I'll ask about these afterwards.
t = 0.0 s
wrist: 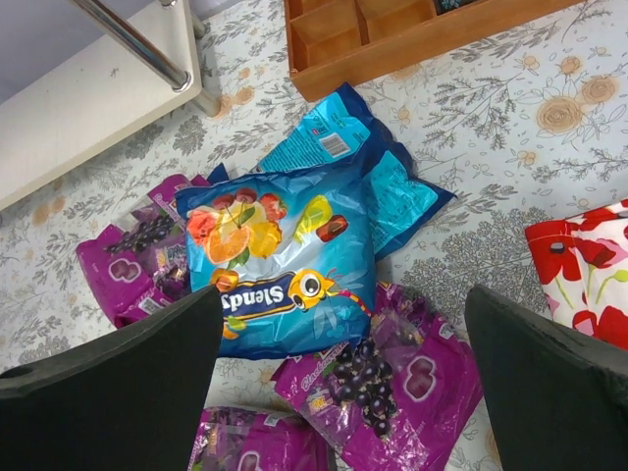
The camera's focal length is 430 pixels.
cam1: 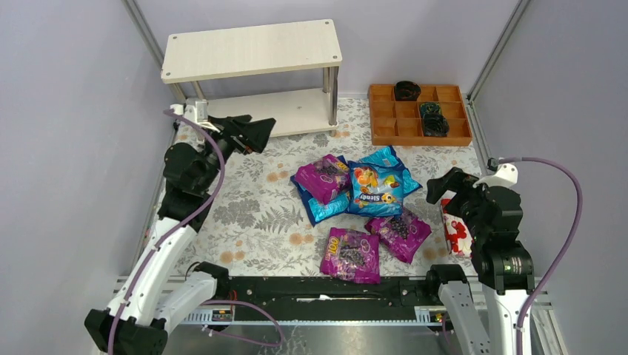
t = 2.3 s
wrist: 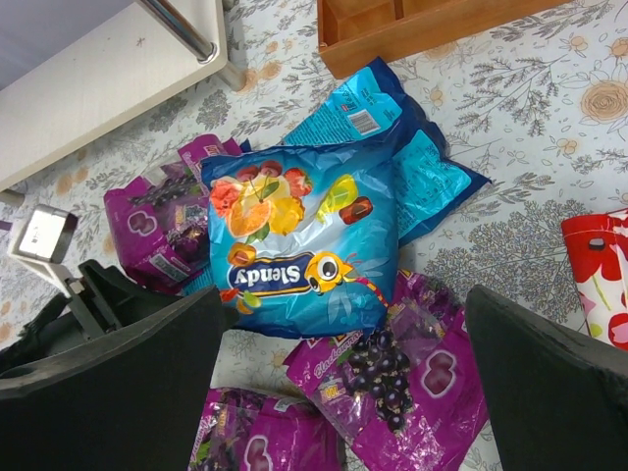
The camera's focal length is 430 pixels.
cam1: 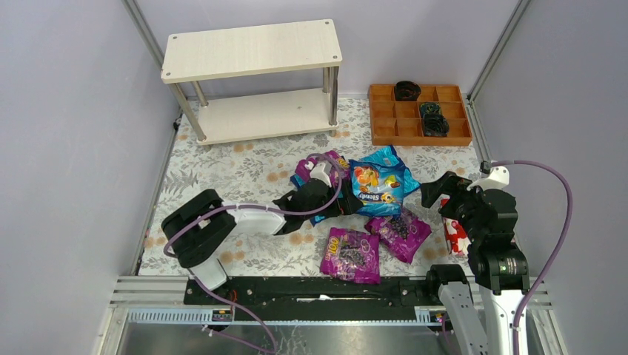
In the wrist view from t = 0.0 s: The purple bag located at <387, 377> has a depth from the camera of 33.6 centimeters.
